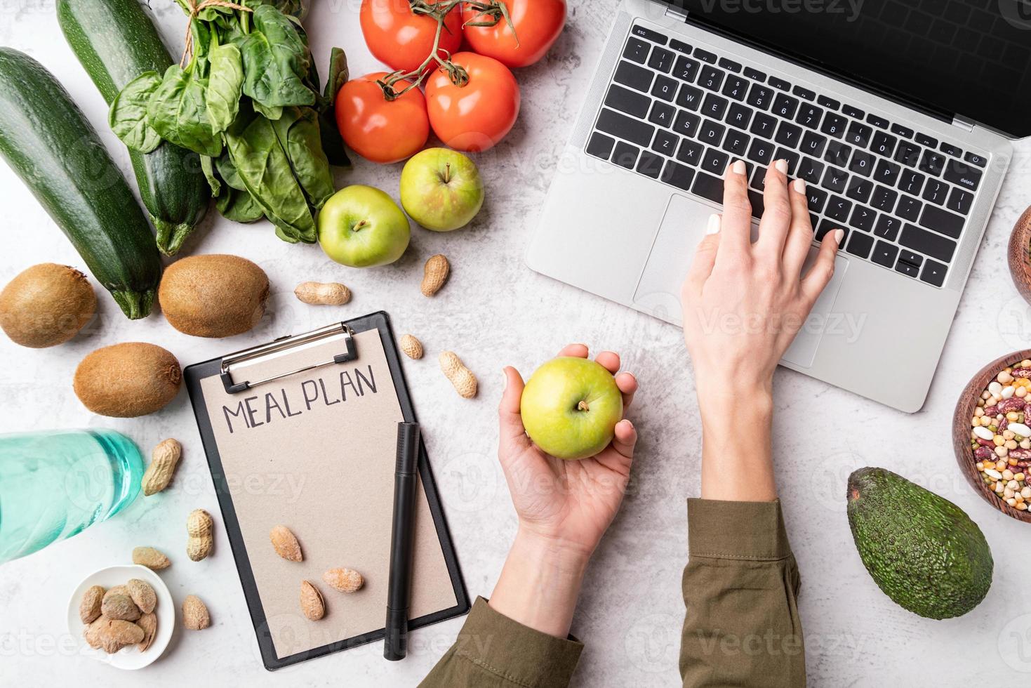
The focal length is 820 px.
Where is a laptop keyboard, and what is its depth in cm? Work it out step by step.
Location: (797, 127)
Edges: (611, 83), (964, 220)
Size in pixels = √((964 - 611)² + (220 - 83)²) = 379 px
True size ≈ 26.7 cm
Depth = focal length · true size / size in pixels = 820 · 26.7 / 379 = 57.8 cm
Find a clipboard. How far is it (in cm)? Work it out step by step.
Location: (320, 485)
Edges: (285, 336), (360, 643)
Size in pixels = √((360 - 285)² + (643 - 336)²) = 316 px
True size ≈ 23.3 cm
Depth = focal length · true size / size in pixels = 820 · 23.3 / 316 = 60.5 cm
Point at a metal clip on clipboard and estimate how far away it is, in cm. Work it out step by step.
Location: (285, 347)
Edges: (219, 375), (354, 335)
Size in pixels = √((354 - 219)² + (375 - 335)²) = 141 px
True size ≈ 10.4 cm
Depth = focal length · true size / size in pixels = 820 · 10.4 / 141 = 60.5 cm
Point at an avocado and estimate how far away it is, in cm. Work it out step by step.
Location: (918, 545)
Edges: (850, 476), (976, 604)
Size in pixels = √((976 - 850)² + (604 - 476)²) = 180 px
True size ≈ 12.0 cm
Depth = focal length · true size / size in pixels = 820 · 12.0 / 180 = 54.7 cm
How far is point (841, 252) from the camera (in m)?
0.579
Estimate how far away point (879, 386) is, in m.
0.587
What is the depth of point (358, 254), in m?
0.558
